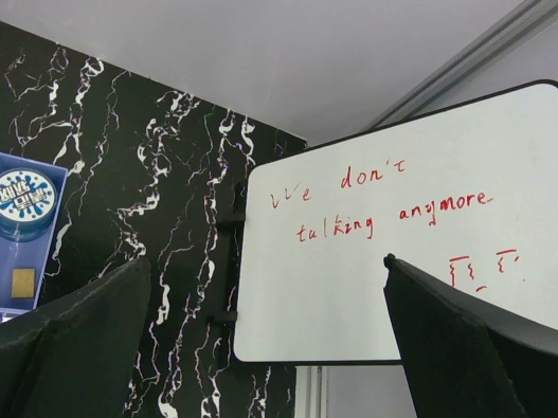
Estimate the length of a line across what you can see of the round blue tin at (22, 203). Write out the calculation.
True size ~ 8.1 cm
Opposite edges: (22, 169), (22, 240)
Apparent size = 240 - 169 = 71 px
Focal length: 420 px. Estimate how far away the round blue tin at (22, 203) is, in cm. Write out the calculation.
Depth = focal length * true size / apparent size = 420 * 8.1 / 71 = 47.9 cm
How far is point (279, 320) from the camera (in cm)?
51.6
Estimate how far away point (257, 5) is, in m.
0.514
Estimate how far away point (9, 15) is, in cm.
56.4
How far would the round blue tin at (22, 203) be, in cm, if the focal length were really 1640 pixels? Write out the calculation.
Depth = focal length * true size / apparent size = 1640 * 8.1 / 71 = 187.1 cm
